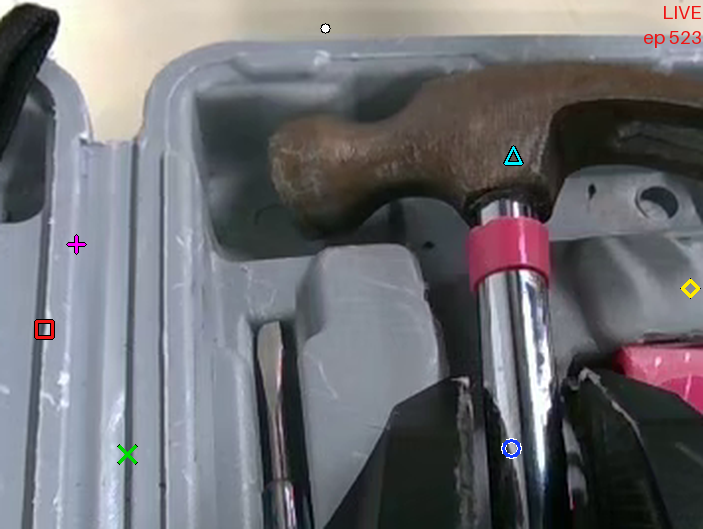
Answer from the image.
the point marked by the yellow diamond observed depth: 116 millimetres.
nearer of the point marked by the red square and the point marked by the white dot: The point marked by the red square.
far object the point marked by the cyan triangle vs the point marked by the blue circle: The point marked by the cyan triangle.
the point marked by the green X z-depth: 100 millimetres.
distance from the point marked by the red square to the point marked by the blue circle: 63 millimetres.
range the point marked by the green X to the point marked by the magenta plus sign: 33 millimetres.
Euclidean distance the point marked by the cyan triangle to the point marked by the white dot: 64 millimetres.
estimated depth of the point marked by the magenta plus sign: 116 millimetres.
